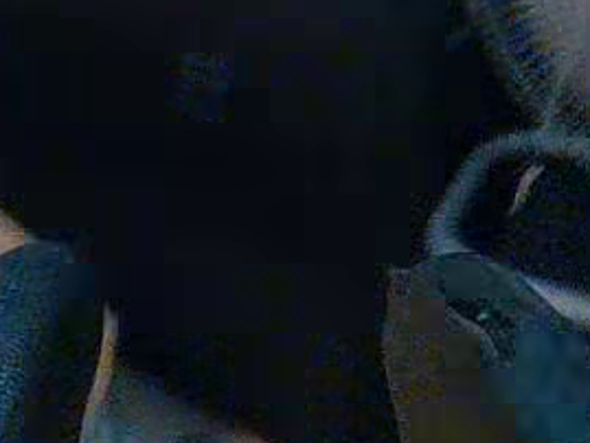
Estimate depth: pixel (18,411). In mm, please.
Around 66 mm.
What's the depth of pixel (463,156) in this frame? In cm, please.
Around 75.0 cm.
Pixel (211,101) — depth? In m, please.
Around 0.766 m.
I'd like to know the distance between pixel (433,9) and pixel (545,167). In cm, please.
Around 18.9 cm.
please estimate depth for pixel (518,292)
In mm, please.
Around 84 mm.
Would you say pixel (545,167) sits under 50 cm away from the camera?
No.
